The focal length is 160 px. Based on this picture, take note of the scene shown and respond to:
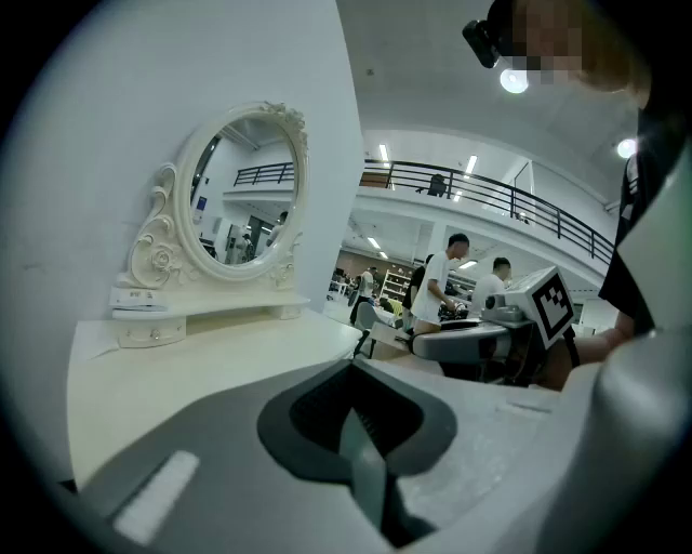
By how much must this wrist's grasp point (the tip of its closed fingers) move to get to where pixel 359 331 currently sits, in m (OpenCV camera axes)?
(0.053, 0.232, 0.742)

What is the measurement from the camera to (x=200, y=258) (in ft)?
1.257

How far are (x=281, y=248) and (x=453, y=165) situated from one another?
552.7 centimetres

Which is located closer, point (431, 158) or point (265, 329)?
point (265, 329)

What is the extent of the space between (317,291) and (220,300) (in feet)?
2.509

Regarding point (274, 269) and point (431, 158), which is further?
point (431, 158)

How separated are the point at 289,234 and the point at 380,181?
3.303m

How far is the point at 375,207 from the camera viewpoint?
10.320 feet

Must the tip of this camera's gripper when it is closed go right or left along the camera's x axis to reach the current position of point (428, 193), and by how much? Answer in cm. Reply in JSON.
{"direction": "right", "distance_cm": 172.7}

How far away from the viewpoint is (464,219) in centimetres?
251.4

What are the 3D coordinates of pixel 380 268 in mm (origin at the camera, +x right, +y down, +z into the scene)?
(1049, -323, 5284)

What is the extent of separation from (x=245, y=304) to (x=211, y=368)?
0.239m

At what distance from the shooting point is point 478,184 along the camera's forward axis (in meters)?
2.586

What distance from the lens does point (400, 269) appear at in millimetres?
5141

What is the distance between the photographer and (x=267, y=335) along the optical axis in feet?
1.676

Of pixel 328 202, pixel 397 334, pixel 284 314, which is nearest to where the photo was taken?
pixel 397 334

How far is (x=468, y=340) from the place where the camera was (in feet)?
0.424

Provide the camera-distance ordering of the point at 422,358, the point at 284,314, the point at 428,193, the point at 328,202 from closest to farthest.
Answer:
the point at 422,358 → the point at 284,314 → the point at 328,202 → the point at 428,193

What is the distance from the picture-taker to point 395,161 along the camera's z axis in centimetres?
319.4

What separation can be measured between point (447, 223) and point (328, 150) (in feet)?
8.786

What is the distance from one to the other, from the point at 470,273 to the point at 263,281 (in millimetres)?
5113

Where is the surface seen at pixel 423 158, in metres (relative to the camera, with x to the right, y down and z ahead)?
(2.191, -3.512, 3.881)

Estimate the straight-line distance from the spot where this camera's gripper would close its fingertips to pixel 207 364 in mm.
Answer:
398

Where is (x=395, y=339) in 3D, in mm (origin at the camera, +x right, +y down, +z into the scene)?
(54, 70, 177)

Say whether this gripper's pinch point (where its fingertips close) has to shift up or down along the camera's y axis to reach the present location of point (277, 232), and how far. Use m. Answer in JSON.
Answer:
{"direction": "up", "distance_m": 0.269}

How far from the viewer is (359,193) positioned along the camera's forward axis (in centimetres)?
318.1

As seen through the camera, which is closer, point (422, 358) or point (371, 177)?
point (422, 358)
